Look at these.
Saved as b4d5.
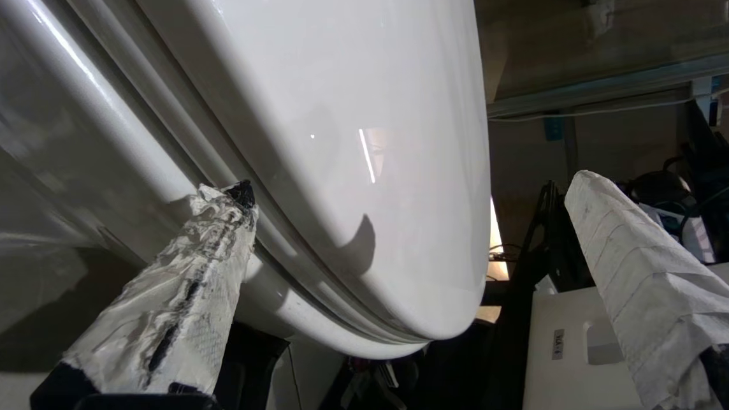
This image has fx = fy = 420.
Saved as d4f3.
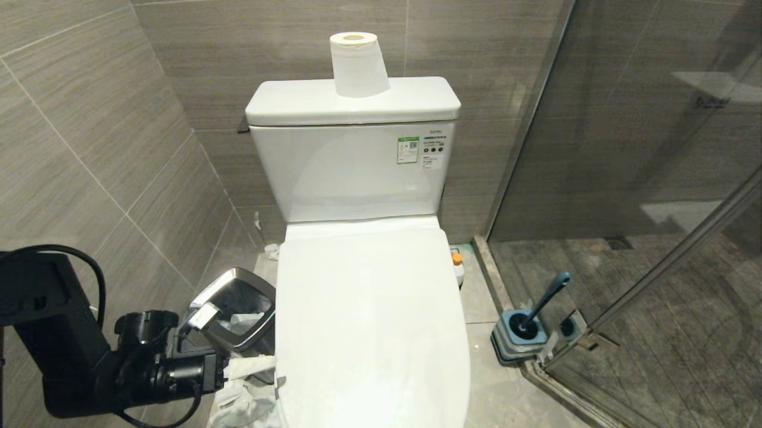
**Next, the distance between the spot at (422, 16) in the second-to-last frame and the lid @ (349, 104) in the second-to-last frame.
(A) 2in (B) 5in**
B

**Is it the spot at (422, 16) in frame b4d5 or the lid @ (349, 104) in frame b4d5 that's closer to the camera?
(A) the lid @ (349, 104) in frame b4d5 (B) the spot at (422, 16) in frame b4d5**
A

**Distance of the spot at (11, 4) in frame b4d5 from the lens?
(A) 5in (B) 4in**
B

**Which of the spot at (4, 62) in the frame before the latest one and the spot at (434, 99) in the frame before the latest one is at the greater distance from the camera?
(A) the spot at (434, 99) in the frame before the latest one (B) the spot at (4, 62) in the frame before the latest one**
A

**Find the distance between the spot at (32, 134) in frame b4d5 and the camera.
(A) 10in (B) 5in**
B

